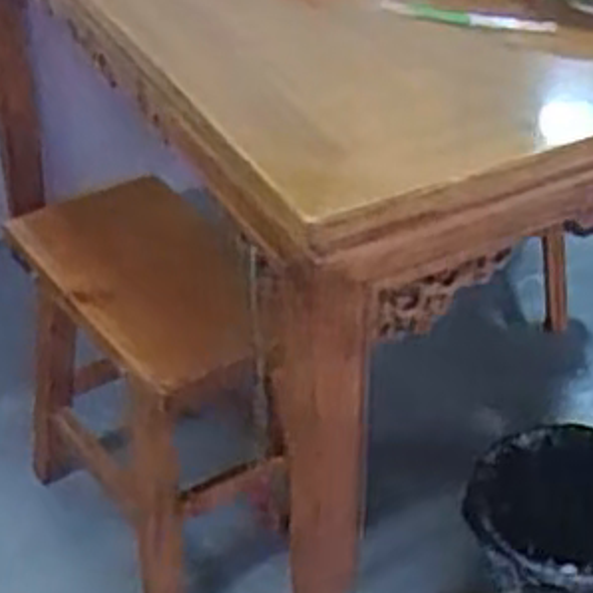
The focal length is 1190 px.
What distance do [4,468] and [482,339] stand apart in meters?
0.821

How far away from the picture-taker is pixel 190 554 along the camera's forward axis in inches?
62.17

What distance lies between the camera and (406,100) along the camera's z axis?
125.0 cm

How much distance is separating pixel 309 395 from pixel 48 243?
50.3cm

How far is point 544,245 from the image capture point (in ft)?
6.568

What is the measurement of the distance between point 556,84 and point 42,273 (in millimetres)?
661

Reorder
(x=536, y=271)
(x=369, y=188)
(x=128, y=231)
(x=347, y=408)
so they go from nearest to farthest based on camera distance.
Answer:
1. (x=369, y=188)
2. (x=347, y=408)
3. (x=128, y=231)
4. (x=536, y=271)

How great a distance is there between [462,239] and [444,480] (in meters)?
0.607

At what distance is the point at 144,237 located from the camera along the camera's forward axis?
150.2 cm

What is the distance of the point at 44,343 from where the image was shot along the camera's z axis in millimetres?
1610

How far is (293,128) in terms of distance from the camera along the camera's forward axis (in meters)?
1.172

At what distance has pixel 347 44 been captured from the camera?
1336mm

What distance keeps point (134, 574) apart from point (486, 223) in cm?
75.3

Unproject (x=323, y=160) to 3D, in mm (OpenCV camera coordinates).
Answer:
(25, -128, 1110)

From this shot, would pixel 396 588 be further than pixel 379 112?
Yes

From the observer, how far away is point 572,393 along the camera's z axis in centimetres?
201.1

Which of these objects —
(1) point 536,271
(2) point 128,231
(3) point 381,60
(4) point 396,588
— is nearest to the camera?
(3) point 381,60

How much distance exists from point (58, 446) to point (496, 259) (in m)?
0.762

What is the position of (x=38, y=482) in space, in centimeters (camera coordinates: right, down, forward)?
(-36.2, 26.1, 171.8)

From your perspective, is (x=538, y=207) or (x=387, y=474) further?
(x=387, y=474)

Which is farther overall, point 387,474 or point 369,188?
point 387,474

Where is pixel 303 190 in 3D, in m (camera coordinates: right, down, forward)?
(0.006, -0.097, 1.082)

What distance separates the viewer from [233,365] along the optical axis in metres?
1.339
